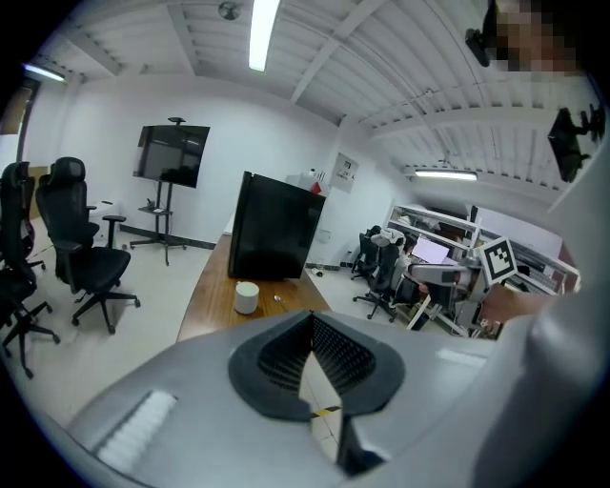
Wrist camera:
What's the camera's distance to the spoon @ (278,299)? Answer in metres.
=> ~0.602 metres
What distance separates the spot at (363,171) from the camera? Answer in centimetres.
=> ~246.4 centimetres
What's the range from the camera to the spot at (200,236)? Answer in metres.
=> ~2.038 metres
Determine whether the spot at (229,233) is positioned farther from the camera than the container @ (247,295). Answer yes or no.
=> yes
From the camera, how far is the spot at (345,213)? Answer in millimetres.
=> ~2614 millimetres
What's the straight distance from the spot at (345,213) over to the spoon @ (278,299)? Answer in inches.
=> ~91.7 inches
